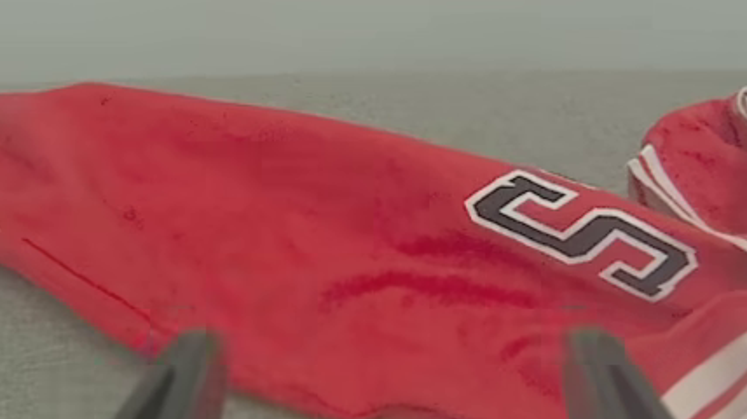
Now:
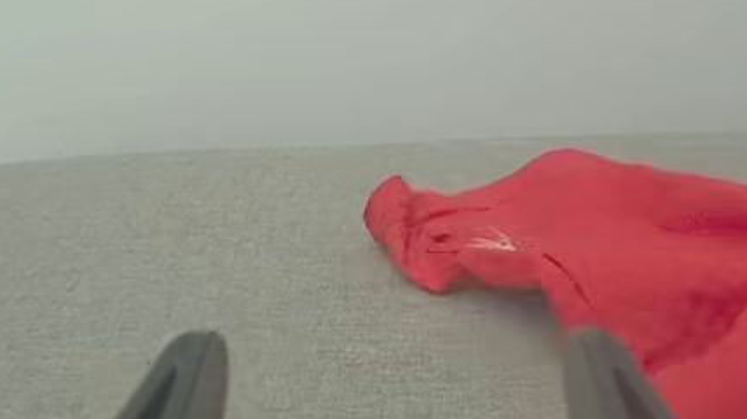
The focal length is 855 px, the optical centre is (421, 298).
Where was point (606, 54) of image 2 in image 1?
out of view
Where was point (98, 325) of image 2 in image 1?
out of view
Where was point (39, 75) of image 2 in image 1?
out of view
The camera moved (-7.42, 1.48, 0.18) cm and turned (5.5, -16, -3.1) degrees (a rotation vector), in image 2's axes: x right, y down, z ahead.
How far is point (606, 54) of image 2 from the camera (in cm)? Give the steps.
In image 1: out of view, so can't triangulate
Depth by eye ≈ 61.0 cm
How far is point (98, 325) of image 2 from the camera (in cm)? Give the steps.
In image 1: out of view, so can't triangulate
Depth by eye ≈ 31.6 cm
